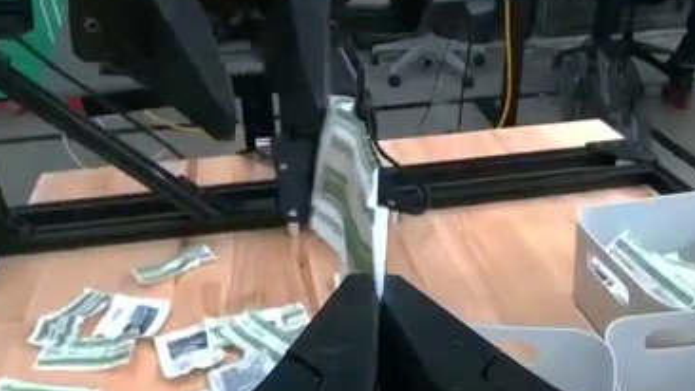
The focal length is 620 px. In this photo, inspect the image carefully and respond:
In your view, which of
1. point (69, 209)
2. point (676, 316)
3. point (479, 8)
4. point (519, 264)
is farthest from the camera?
point (479, 8)

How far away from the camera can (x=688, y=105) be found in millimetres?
3041

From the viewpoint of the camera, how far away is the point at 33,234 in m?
0.629

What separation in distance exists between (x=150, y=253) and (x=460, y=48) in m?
3.092

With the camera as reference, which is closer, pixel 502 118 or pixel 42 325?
pixel 42 325

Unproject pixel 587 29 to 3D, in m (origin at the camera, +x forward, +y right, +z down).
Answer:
(3.341, 1.289, -0.896)

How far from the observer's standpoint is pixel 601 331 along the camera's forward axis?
510 mm

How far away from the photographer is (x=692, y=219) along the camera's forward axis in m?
0.560

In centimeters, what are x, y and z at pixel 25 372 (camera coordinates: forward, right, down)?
(47.9, -25.8, 14.2)

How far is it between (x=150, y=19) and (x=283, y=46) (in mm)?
41

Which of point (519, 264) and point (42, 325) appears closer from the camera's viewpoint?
point (42, 325)

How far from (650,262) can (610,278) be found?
2.85 inches

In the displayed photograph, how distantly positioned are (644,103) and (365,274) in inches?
97.28

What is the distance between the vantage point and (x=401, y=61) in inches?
135.93

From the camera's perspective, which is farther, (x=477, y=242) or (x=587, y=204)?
(x=587, y=204)

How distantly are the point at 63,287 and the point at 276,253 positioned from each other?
0.674ft

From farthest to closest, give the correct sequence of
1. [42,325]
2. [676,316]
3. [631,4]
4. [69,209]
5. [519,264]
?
[631,4] > [69,209] > [519,264] > [42,325] > [676,316]

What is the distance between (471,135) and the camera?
0.835m

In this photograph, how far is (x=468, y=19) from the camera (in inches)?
39.14

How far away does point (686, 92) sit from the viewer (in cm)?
307.6

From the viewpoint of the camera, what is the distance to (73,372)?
18.83 inches

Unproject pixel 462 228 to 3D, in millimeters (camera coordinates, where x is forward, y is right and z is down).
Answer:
(650, 120, 35)

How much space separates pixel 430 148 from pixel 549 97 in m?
2.230
